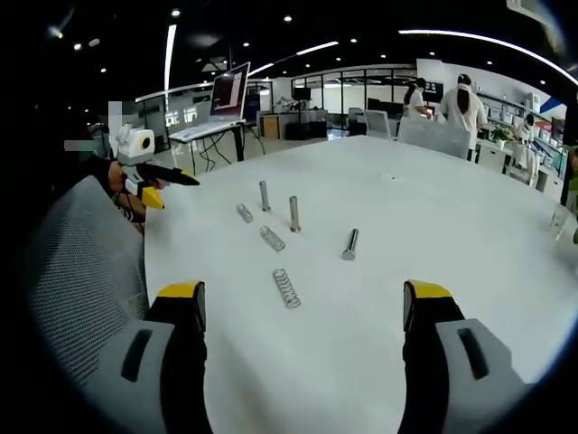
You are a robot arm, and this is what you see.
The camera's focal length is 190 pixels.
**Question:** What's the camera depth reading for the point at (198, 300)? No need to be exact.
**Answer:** 8 cm.

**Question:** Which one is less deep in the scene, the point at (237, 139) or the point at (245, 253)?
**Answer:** The point at (245, 253).

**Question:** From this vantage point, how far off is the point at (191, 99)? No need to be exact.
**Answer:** 457 cm.

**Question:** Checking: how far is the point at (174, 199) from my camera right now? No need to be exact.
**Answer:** 48 cm.

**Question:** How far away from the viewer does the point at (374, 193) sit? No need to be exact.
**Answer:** 45 cm.

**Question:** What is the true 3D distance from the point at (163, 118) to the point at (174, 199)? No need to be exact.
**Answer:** 606 cm.

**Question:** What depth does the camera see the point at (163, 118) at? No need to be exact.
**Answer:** 437 cm.

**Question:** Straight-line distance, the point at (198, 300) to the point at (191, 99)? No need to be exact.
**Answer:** 651 cm.

